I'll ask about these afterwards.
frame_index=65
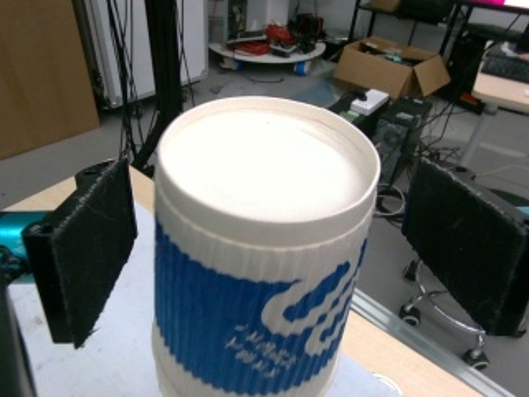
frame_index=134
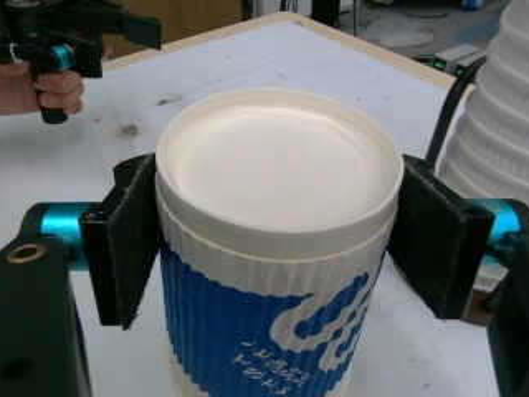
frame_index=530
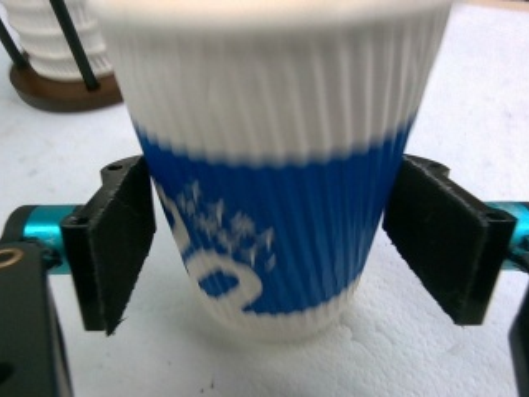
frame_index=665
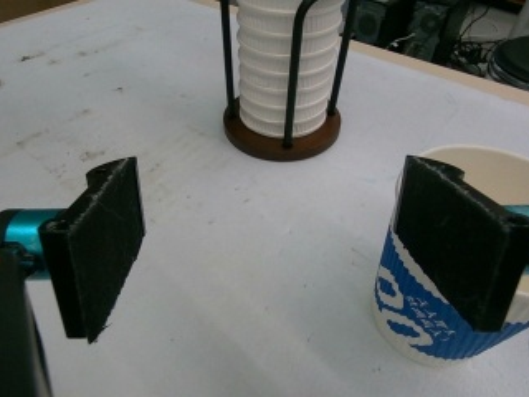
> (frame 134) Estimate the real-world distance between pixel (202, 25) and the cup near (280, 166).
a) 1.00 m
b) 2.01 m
b)
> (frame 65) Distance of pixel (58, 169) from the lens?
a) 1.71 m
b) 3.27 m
a)
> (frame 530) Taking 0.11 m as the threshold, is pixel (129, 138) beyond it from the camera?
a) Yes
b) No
a)
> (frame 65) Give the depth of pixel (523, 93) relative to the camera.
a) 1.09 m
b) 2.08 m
a)
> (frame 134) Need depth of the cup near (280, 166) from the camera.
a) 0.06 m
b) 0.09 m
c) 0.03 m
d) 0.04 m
b)
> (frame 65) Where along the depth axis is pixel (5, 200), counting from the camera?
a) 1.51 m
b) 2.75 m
a)
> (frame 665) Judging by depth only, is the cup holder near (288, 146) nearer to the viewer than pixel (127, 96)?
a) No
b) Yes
b)
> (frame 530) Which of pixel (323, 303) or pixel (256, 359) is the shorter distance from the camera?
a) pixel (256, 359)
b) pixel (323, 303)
b)
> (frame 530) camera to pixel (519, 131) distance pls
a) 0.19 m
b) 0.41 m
a)
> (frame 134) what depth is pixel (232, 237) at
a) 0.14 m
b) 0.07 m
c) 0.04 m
b)
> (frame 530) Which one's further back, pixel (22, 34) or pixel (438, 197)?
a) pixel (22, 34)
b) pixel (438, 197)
a)
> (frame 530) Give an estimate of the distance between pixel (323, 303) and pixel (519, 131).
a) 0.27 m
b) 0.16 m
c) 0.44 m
b)
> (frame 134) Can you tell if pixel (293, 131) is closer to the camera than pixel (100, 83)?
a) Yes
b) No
a)
